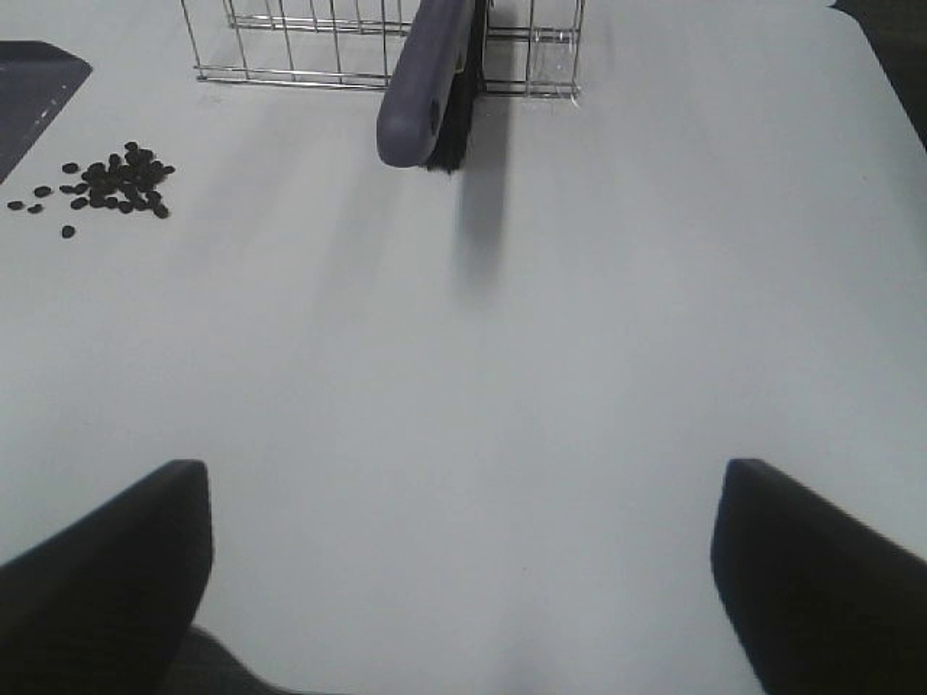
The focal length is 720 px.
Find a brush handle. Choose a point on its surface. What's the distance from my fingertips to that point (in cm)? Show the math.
Where the fingertips would meet: at (465, 510), depth: about 12.0 cm
Brush handle: at (413, 104), depth: about 34.0 cm
Forward = object depth - fingertip depth = 34.0 - 12.0 = 22.0 cm
Right of the fingertips: about -2.4 cm
Down from the fingertips: about -13.3 cm
Straight-line distance = sqrt(forward^2 + right^2 + down^2) = sqrt(22.0^2 + (-2.4)^2 + (-13.3)^2) = 25.8 cm
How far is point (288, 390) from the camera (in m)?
0.394
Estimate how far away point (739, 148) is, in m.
0.532
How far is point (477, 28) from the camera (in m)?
0.519
